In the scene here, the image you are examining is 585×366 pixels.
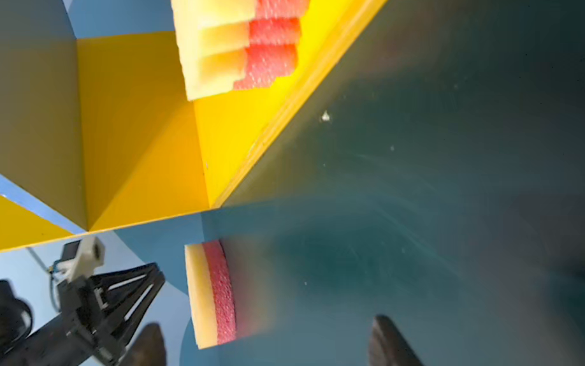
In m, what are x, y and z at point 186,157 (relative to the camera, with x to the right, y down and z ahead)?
(-0.116, -0.028, 0.459)

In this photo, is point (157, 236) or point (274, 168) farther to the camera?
point (157, 236)

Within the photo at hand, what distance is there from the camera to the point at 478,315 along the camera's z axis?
0.372ft

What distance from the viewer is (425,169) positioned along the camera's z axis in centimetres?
12.0

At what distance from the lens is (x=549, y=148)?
0.274 ft

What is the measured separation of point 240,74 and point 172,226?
23.30 inches

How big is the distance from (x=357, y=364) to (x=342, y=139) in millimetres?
85

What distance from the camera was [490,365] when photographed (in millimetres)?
114

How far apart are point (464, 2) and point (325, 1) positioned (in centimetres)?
4.8

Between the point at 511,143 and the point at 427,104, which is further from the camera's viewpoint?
the point at 427,104

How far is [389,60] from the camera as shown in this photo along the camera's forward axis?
0.125m

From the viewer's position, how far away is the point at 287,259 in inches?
10.14

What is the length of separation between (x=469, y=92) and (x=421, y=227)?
0.042 metres

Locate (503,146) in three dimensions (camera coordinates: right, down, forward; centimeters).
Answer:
(4.3, -0.8, 9.3)

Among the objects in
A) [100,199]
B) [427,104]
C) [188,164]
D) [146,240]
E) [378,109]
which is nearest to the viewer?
[427,104]

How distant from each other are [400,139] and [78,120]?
0.374m

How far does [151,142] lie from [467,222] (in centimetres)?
39.4

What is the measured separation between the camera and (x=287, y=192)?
237 mm

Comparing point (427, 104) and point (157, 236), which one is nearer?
point (427, 104)

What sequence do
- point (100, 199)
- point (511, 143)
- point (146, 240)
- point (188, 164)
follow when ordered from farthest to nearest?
point (146, 240), point (188, 164), point (100, 199), point (511, 143)

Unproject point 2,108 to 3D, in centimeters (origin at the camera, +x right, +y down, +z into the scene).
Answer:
(-13.8, -3.3, 19.1)

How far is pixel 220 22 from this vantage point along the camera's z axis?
0.132m

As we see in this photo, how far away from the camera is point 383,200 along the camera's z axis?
14.4 centimetres
